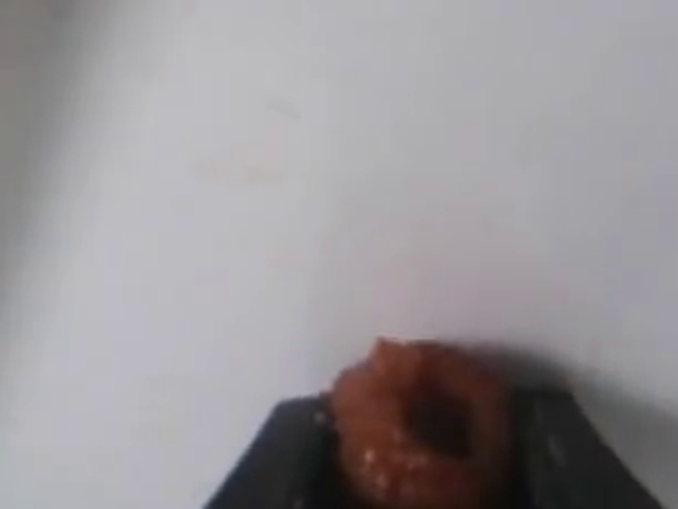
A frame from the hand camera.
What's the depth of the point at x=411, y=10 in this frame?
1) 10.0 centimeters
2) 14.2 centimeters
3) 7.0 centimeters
1)
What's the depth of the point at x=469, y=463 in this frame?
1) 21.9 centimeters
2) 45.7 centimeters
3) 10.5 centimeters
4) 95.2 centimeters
3)
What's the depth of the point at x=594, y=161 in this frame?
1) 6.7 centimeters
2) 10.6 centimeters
2)
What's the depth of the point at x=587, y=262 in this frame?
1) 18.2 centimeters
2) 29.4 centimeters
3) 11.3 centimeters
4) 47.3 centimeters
3)
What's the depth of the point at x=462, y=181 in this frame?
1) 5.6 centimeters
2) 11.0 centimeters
2)
